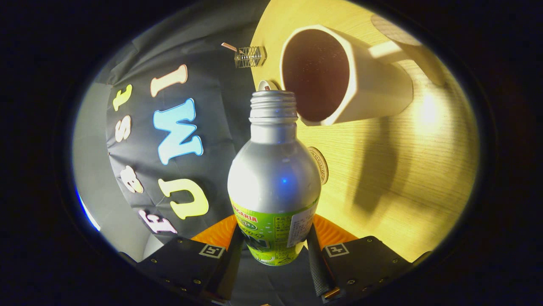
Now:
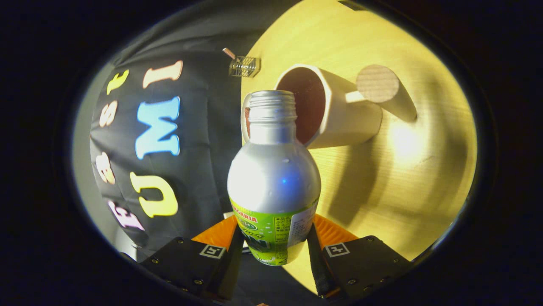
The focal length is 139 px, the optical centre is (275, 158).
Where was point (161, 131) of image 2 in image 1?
[181, 134]
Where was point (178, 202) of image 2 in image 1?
[208, 200]
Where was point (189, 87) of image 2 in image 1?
[200, 87]
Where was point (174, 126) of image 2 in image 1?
[194, 127]
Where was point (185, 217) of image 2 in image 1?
[217, 215]
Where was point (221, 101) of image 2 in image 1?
[235, 95]
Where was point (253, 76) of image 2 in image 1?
[262, 64]
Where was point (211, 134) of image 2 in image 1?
[232, 129]
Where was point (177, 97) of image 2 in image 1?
[190, 99]
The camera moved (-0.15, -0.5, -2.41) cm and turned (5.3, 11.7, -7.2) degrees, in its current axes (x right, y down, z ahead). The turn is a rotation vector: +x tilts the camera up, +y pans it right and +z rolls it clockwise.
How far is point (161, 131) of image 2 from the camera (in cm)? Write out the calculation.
In image 1: (181, 134)
Lens distortion: too large to triangulate
Estimated depth ~ 55.9 cm
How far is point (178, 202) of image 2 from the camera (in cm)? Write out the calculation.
In image 1: (208, 200)
Lens distortion: too large to triangulate
Estimated depth ~ 62.4 cm
